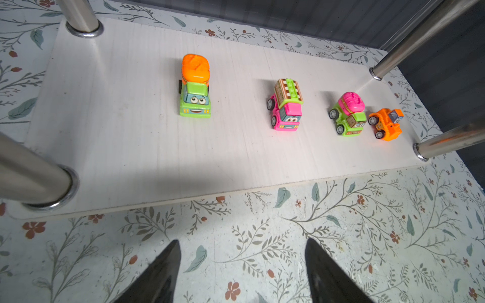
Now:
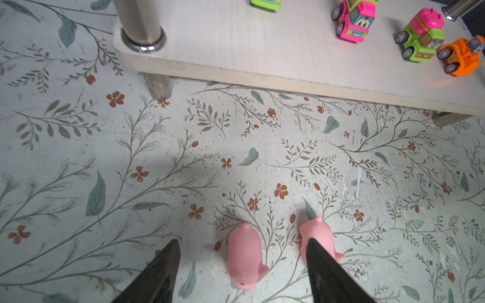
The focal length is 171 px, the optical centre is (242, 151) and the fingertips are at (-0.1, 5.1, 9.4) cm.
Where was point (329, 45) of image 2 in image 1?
[264, 138]
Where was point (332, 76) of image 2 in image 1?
[268, 175]
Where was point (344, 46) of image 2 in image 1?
[280, 136]
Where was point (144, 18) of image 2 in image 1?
[38, 186]
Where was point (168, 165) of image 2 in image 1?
[99, 297]
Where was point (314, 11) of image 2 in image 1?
[249, 102]
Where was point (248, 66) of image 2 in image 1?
[177, 190]
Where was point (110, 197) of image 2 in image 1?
out of view
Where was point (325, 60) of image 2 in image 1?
[261, 158]
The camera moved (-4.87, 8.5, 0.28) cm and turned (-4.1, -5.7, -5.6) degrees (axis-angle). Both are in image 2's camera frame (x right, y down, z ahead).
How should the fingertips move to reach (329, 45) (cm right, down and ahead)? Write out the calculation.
Same point in image 1: (264, 138)
Lens distortion: small
Corrected for the turn = (264, 138) rotated by (4.1, 5.7, 5.6) degrees = (284, 128)
Shift in y = 128 - 45 = 83 px
Pixels from centre = 128 - 151 = -23 px
Depth = (focal length · move down - pixels from centre · move ahead) / shift = (171 · 8.5 - (-23) · 0.28) / 83 = (1453.5 - (-6.44)) / 83 = 1459.94 / 83 = 17.6 cm
Right of the camera ≈ 8.9 cm
Down from the camera ≈ -10.3 cm
Offset = (right, down, depth) - fingertips = (8.9, -10.3, 17.6) - (-0.1, 5.1, 9.4) = (9.0, -15.4, 8.2) cm
If I closed now, would that point be between the fingertips? no
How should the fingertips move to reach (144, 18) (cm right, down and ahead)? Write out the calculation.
Same point in image 1: (38, 186)
Lens distortion: small
Corrected for the turn = (38, 186) rotated by (4.1, 5.7, 5.6) degrees = (75, 153)
Shift in y = 153 - 18 = 135 px
Pixels from centre = 153 - 151 = 2 px
Depth = (focal length · move down - pixels from centre · move ahead) / shift = (171 · 8.5 - 2 · 0.28) / 135 = (1453.5 - 0.56) / 135 = 1452.94 / 135 = 10.8 cm
Right of the camera ≈ -6.3 cm
Down from the camera ≈ -7.9 cm
Offset = (right, down, depth) - fingertips = (-6.3, -7.9, 10.8) - (-0.1, 5.1, 9.4) = (-6.2, -13.0, 1.4) cm
If I closed now, would that point be between the fingertips? no
